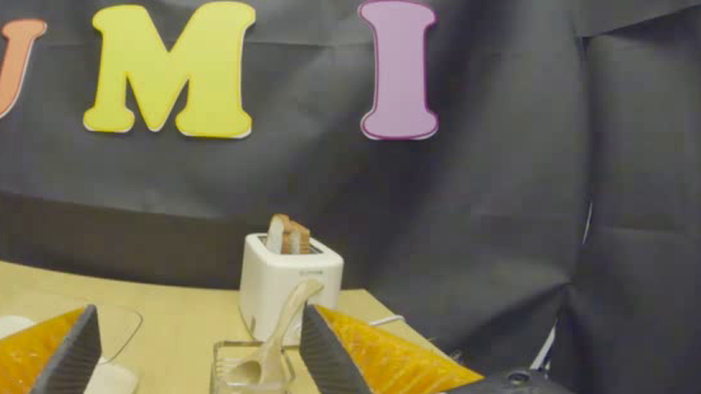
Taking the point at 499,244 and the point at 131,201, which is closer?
the point at 131,201

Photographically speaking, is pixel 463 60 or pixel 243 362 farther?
pixel 463 60

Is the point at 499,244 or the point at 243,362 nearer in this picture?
the point at 243,362

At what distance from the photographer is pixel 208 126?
74.3cm

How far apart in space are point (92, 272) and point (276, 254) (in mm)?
429

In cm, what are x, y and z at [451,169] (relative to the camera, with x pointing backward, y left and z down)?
(-83.2, -20.7, -5.8)

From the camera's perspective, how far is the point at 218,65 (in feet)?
2.42

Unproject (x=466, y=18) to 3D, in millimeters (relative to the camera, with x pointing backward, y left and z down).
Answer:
(-784, -271, -398)

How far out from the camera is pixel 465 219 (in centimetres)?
83.7

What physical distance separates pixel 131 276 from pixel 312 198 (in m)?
0.41

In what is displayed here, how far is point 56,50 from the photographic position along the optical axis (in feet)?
2.25

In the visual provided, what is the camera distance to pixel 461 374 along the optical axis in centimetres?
10.4

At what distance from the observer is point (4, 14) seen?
25.64 inches

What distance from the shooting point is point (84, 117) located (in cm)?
70.3

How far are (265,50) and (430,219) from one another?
0.50m

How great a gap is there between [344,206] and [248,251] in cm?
22.1

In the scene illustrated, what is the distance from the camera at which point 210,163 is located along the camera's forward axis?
29.57 inches

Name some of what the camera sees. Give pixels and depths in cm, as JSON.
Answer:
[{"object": "light wooden spoon", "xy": [284, 324], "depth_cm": 40.9}]
